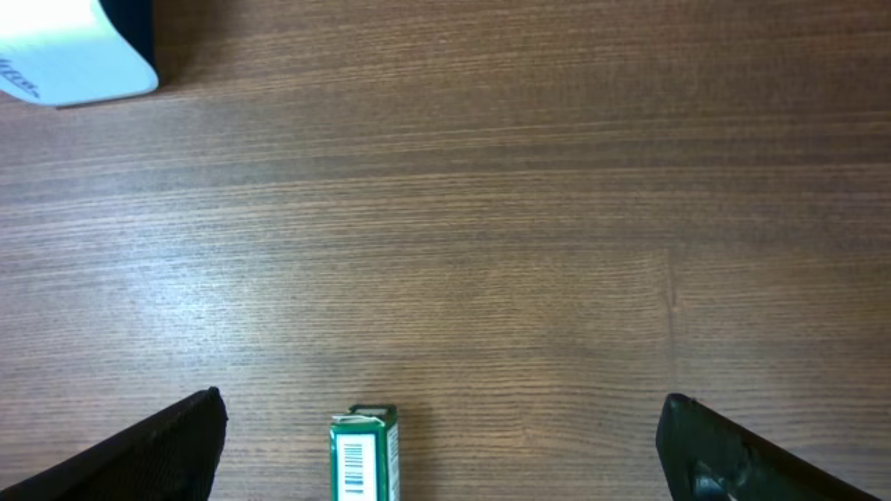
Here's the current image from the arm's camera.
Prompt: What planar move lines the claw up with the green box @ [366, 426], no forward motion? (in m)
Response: 0.034 to the left and 0.086 down

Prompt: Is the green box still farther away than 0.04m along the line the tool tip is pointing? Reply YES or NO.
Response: YES

